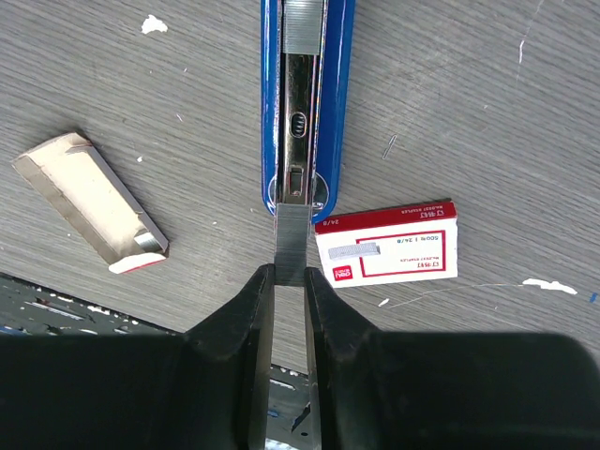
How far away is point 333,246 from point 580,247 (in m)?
0.13

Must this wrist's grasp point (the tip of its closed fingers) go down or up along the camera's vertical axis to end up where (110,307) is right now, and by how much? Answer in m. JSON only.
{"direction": "down", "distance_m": 0.037}

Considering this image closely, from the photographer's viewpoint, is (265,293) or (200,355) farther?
(265,293)

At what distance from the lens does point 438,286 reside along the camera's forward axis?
0.21m

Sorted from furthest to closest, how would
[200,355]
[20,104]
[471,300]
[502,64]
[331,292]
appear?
1. [471,300]
2. [20,104]
3. [502,64]
4. [331,292]
5. [200,355]

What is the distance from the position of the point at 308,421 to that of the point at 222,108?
10.38 inches

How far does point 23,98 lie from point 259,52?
115 millimetres

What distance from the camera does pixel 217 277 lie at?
0.23 metres

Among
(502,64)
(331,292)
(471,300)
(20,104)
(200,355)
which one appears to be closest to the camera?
(200,355)

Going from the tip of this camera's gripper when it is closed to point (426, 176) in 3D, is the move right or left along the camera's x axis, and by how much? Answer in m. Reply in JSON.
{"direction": "right", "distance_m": 0.064}

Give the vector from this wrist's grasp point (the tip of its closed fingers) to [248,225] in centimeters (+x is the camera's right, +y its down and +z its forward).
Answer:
(-2.3, -2.0, 5.1)

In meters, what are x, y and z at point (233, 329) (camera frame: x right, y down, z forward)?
(-0.014, 0.022, 0.082)

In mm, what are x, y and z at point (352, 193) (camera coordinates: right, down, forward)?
(28, -18, 182)

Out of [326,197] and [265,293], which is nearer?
[265,293]

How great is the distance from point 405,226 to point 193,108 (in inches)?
4.42

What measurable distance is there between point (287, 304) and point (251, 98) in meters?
0.13

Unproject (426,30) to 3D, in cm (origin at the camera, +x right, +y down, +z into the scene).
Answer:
(4.9, -7.5, 13.7)

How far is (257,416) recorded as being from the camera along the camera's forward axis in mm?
75

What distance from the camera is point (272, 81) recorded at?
13.9 centimetres

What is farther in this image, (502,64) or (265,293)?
(502,64)

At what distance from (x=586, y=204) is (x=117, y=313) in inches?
11.30

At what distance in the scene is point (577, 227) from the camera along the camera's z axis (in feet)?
0.59

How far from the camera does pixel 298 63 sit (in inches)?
4.58

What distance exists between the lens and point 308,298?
10.7 centimetres

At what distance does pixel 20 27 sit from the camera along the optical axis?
5.99 inches

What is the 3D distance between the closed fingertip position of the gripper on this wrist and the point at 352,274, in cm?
5.9

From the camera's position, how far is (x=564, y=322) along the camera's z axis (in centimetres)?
21.8
